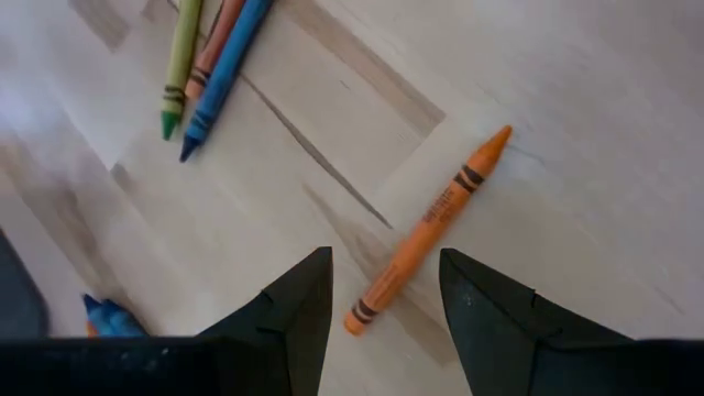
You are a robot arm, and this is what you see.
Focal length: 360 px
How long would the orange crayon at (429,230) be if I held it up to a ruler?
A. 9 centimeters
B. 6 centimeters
A. 9 centimeters
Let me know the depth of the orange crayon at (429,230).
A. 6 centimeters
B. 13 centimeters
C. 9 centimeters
B. 13 centimeters
